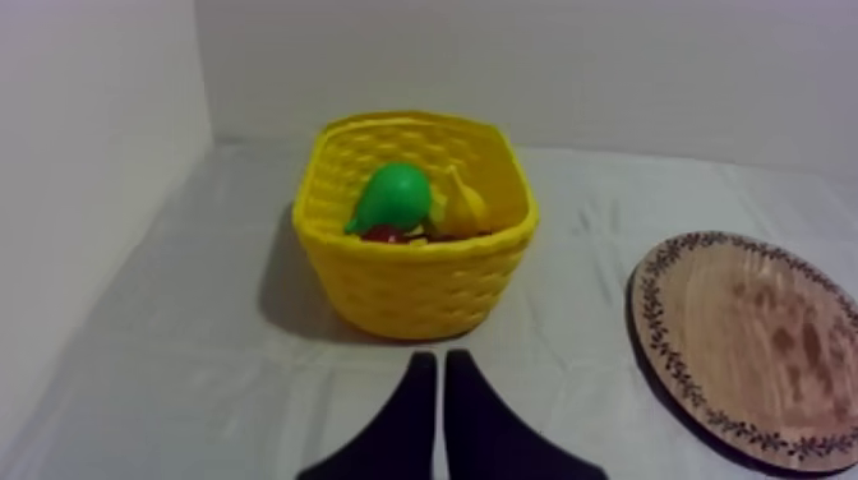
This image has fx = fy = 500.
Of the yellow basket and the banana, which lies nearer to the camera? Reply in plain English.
Of the banana and the yellow basket, the one nearer the lens is the yellow basket.
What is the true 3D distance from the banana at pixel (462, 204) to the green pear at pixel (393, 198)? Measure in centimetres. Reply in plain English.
A string stretched from the banana to the green pear would measure 6.6 cm.
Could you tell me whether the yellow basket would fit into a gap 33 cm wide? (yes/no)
Yes.
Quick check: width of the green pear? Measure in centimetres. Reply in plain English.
The breadth of the green pear is about 7.0 cm.
